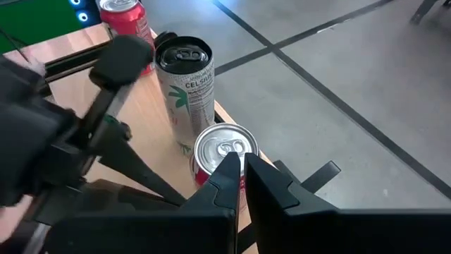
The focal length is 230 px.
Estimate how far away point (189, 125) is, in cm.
26.1
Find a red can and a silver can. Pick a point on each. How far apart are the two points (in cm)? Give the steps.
Red can: pixel (211, 150), depth ≈ 19.3 cm
Silver can: pixel (186, 83), depth ≈ 20.8 cm
Offset in the image plane ≈ 6.3 cm
Depth offset = 20.8 − 19.3 = 1.5 cm
Straight-line distance = √(offset in the image plane² + depth offset²) = √(6.3² + 1.5²) = 6.5 cm
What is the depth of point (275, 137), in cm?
136.4
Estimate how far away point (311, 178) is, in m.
0.169
